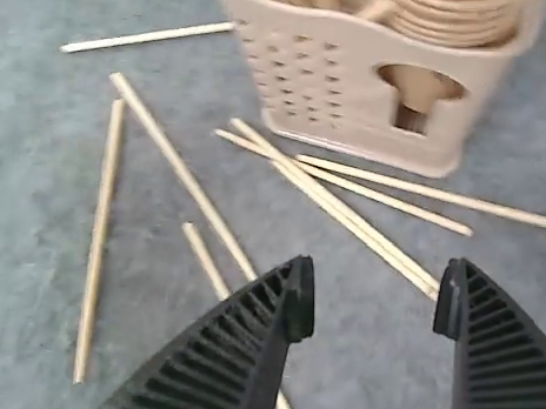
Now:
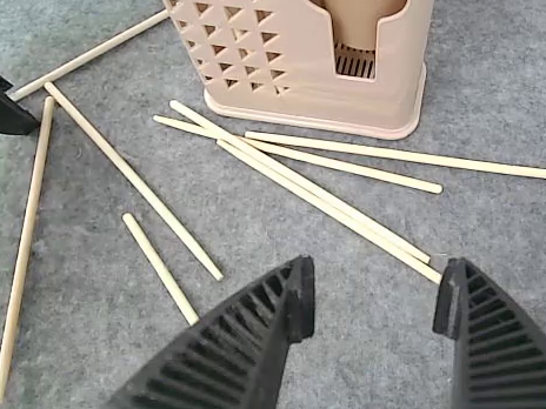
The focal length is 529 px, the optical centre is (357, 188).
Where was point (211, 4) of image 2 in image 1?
[286, 64]
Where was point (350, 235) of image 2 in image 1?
[382, 265]
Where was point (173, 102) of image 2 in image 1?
[235, 120]
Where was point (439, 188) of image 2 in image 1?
[468, 230]
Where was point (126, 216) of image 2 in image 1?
[186, 225]
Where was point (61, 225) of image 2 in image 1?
[130, 226]
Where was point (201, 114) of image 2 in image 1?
[260, 132]
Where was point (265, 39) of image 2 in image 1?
[330, 94]
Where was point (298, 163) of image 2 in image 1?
[343, 191]
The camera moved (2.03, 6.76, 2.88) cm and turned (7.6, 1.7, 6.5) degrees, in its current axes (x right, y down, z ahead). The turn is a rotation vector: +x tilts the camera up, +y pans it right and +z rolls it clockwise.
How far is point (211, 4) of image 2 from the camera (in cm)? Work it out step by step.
Match in image 1: (286, 64)
Lens distortion: small
Without the rotation = (286, 64) rotated by (-7.6, -1.7, -6.5) degrees = (262, 145)
Shift in y = 145 - 4 = 141 px
Pixels from centre = 145 - 188 = -43 px
Depth = (focal length * move down - pixels from centre * move ahead) / shift = (529 * 6.76 - (-43) * 2.88) / 141 = (3576.04 - (-123.84)) / 141 = 3699.88 / 141 = 26.2 cm
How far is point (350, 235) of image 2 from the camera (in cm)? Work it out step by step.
Match in image 1: (382, 265)
Lens distortion: small
Without the rotation = (382, 265) rotated by (-7.6, -1.7, -6.5) degrees = (380, 336)
Shift in y = 336 - 235 = 101 px
Pixels from centre = 336 - 188 = 148 px
Depth = (focal length * move down - pixels from centre * move ahead) / shift = (529 * 6.76 - 148 * 2.88) / 101 = (3576.04 - 426.24) / 101 = 3149.8 / 101 = 31.2 cm
